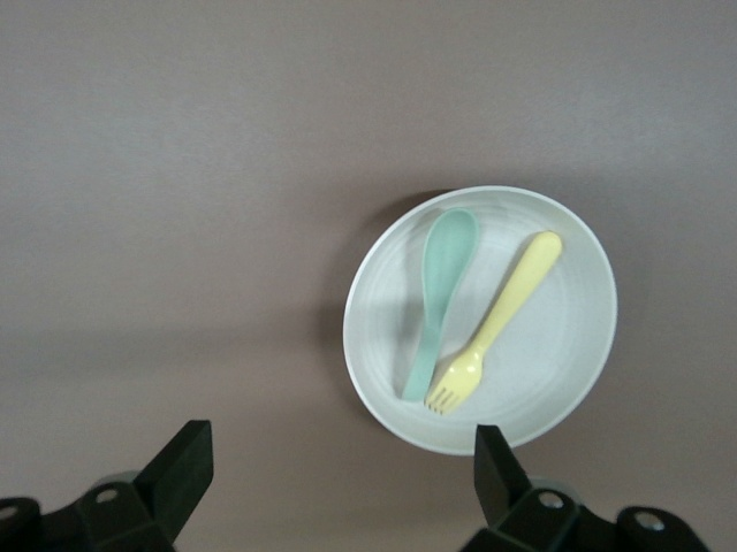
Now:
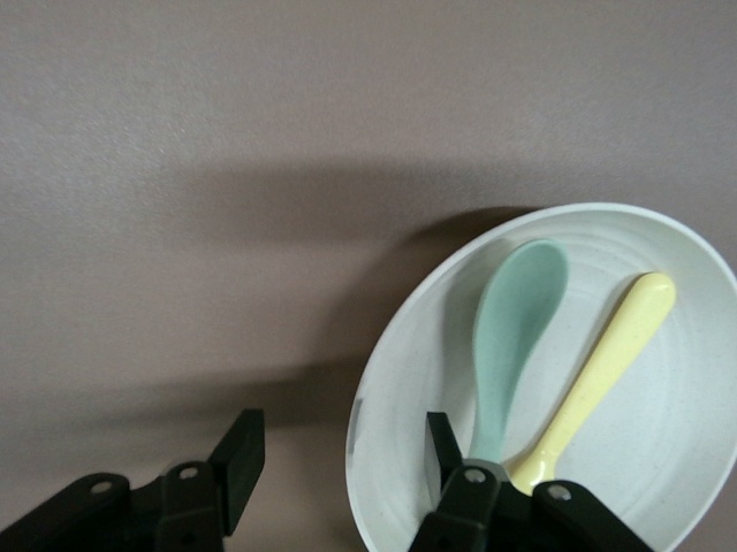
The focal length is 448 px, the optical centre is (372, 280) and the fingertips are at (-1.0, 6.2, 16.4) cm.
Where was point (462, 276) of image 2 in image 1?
[415, 232]
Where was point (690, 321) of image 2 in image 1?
[575, 264]
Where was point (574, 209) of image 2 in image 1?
[479, 190]
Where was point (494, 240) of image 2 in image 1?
[432, 209]
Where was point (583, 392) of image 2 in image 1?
[501, 310]
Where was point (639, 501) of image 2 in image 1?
[547, 389]
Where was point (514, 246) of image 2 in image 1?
[442, 213]
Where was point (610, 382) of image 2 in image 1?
[518, 303]
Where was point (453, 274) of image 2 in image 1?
[407, 230]
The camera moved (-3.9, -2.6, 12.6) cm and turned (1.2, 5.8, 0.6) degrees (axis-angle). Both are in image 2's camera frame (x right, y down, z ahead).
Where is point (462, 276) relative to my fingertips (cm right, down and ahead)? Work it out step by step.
Match in image 1: (415, 232)
Lens distortion: small
Corrected for the turn = (415, 232) rotated by (-1.2, -5.8, -0.6) degrees = (369, 241)
Shift in x = 369 − 462 = -93 px
Pixels from centre = 369 − 372 = -3 px
Depth = (focal length × move right − pixels from centre × move ahead) ÷ shift = (448 × (-3.9) − (-3) × 12.6) ÷ (-93) = (-1747.2 − (-37.8)) ÷ (-93) = -1709.4 ÷ (-93) = 18.4 cm
Right of the camera = (x − centre x) × depth ÷ focal length = (462 − 372) × 18.4 ÷ 448 = 3.7 cm
Down from the camera = (y − centre y) × depth ÷ focal length = (276 − 280) × 18.4 ÷ 448 = -0.2 cm
Offset = (right, down, depth) − fingertips = (3.7, -0.2, 18.4) − (-1.0, 6.2, 16.4) = (4.7, -6.4, 2.0) cm
Is that point where the fingertips would close? no
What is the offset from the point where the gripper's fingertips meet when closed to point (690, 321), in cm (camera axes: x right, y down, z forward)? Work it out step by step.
Match in image 1: (575, 264)
Lens distortion: small
Corrected for the turn = (575, 264) rotated by (-1.2, -5.8, -0.6) degrees = (522, 272)
Shift in x = 522 − 690 = -168 px
Pixels from centre = 522 − 372 = 150 px
Depth = (focal length × move right − pixels from centre × move ahead) ÷ shift = (448 × (-3.9) − 150 × 12.6) ÷ (-168) = (-1747.2 − 1890) ÷ (-168) = -3637.2 ÷ (-168) = 21.6 cm
Right of the camera ≈ 15.5 cm
Down from the camera ≈ 2.0 cm
Offset = (right, down, depth) − fingertips = (15.5, 2.0, 21.6) − (-1.0, 6.2, 16.4) = (16.5, -4.2, 5.2) cm
Is that point where the fingertips would close? no
